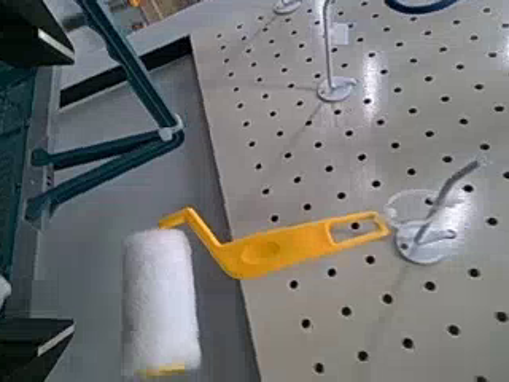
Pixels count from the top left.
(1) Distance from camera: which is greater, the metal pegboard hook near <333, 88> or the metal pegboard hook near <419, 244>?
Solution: the metal pegboard hook near <333, 88>
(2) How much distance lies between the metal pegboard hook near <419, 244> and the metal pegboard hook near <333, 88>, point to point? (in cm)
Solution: approx. 17.6cm
